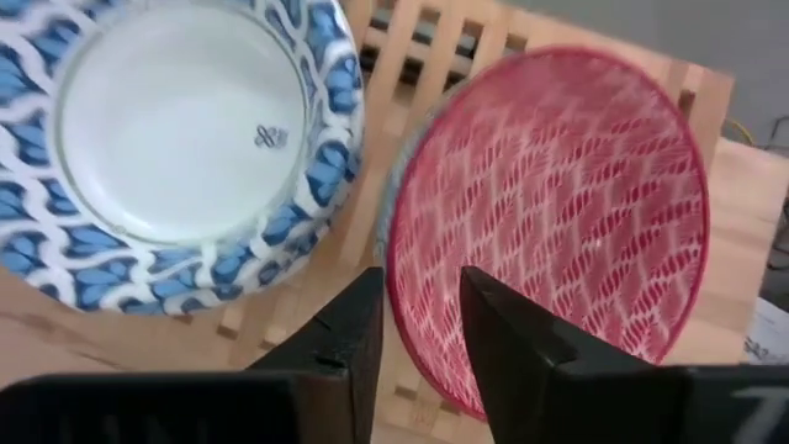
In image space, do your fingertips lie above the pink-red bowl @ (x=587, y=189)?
no
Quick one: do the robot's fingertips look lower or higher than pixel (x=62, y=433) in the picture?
higher
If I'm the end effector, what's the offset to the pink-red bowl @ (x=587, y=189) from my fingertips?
0.075 m right, then 0.008 m up, then 0.073 m forward
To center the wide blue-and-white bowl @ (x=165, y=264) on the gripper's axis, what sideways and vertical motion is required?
0.124 m left, then 0.034 m down
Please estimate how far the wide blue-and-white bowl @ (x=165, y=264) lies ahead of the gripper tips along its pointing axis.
0.083 m
